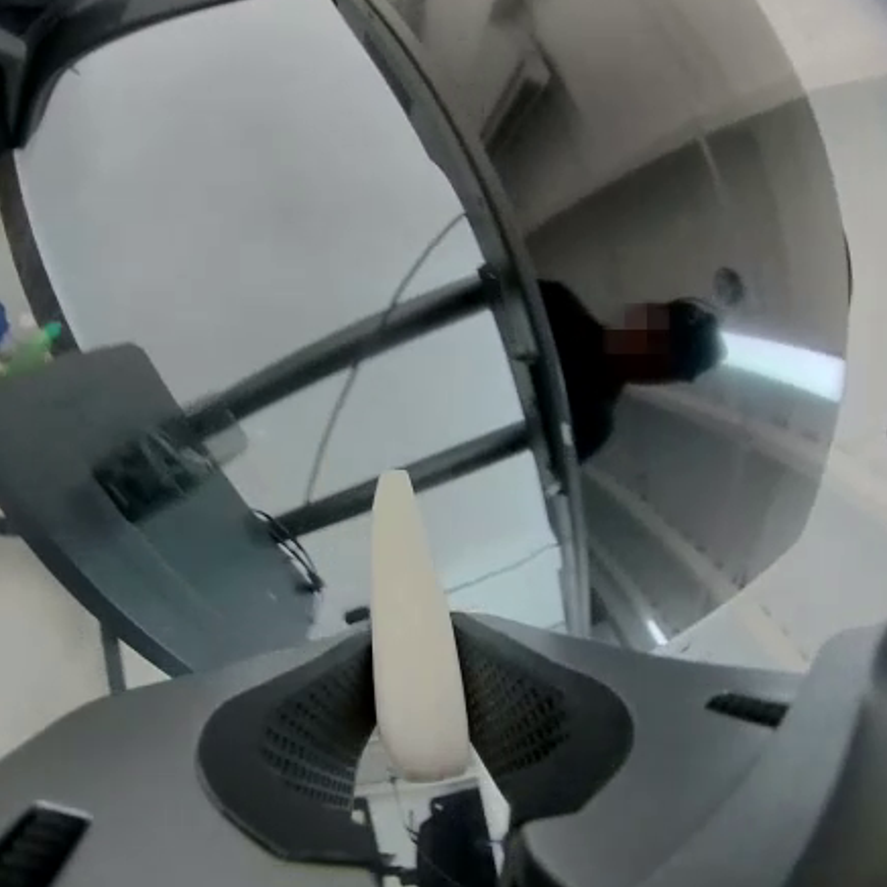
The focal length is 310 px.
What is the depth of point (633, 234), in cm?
17.1
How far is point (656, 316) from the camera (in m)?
0.200
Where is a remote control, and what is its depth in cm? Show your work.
Location: (407, 605)
Endpoints: (373, 633), (450, 620)
Span in the image = √((450 - 373)² + (633 - 620)²) = 78 px
Physical span ≈ 2.3 cm
Depth = focal length × physical span / span in the image = 310 × 2.3 / 78 = 9.1 cm
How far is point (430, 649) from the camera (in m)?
0.081
